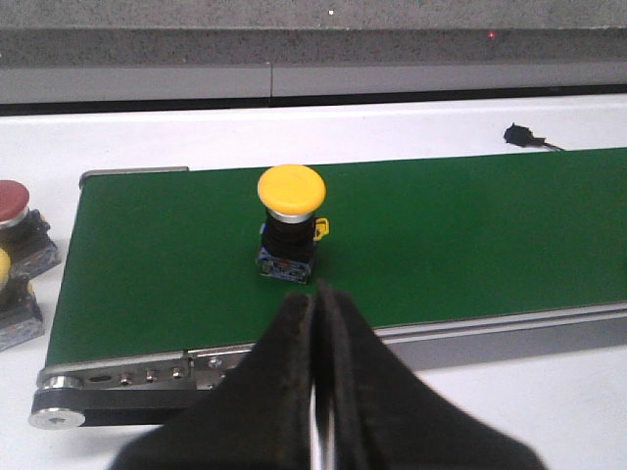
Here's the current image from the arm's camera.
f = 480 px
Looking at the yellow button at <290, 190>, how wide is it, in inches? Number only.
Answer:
1.4
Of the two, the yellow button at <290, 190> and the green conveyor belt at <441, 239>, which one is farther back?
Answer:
green conveyor belt
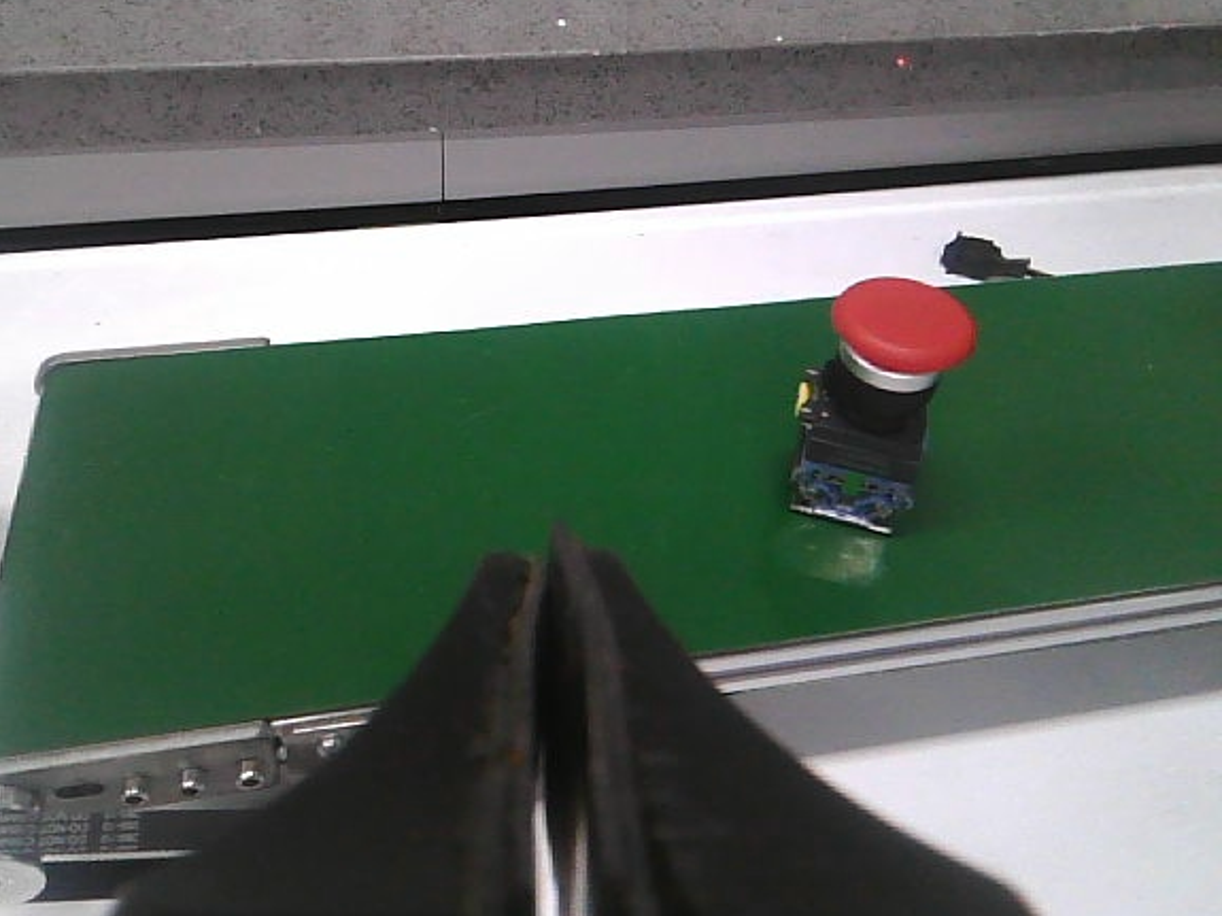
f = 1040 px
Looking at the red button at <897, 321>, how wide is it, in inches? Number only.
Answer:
1.5
